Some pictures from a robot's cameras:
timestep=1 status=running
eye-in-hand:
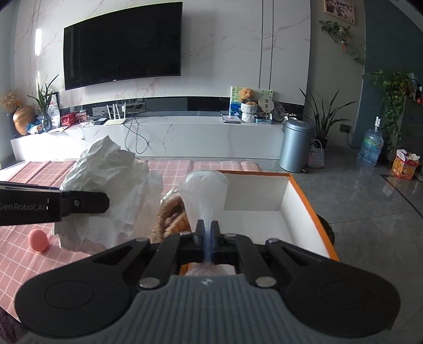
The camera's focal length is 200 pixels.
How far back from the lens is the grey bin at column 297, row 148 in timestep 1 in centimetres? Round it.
About 143 centimetres.
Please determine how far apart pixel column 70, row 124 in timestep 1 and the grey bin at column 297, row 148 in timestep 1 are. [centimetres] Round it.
The distance is about 218 centimetres.
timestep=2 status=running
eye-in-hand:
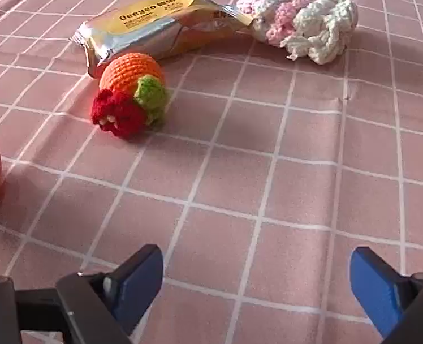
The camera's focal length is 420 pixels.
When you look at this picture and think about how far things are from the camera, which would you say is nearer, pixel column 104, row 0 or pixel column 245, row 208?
Going with pixel column 245, row 208.
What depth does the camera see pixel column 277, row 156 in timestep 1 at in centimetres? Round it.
Estimated at 171 centimetres.
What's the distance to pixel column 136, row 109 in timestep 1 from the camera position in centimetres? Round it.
Roughly 168 centimetres.
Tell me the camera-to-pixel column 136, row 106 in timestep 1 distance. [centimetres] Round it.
It's 168 centimetres away.
